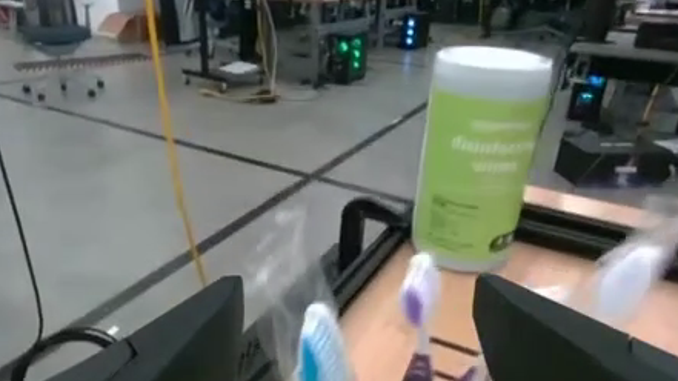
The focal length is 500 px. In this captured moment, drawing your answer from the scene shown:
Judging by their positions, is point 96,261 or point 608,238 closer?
point 608,238

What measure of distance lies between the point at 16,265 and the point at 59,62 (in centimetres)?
354.3

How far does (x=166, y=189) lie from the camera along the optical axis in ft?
8.232

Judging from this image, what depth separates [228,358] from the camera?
91mm

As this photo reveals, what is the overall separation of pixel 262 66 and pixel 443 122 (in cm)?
423.0

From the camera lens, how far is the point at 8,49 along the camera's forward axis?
15.497 ft

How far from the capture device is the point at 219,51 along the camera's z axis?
4883 millimetres

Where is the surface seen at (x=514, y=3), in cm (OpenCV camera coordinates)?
(180.5, -193.4, 530.7)

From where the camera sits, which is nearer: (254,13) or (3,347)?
(3,347)

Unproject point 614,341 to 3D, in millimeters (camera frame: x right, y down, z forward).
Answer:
(40, 22, 75)

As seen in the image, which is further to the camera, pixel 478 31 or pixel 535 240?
pixel 478 31

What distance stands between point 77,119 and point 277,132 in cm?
146.1

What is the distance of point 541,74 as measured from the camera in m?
0.433

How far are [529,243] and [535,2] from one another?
5345mm

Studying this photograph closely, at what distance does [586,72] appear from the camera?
1.109m

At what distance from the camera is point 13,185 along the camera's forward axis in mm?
2441

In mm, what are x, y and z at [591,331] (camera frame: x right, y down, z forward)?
(39, 22, 78)

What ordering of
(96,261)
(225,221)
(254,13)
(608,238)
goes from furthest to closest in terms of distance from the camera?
(254,13)
(225,221)
(96,261)
(608,238)

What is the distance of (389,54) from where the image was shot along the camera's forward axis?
5.686 m

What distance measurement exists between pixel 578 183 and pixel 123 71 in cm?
407.4

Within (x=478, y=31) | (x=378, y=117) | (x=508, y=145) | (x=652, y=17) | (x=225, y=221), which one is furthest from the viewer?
(x=478, y=31)

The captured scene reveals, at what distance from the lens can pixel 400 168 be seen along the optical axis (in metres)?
2.919

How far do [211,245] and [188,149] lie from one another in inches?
43.97
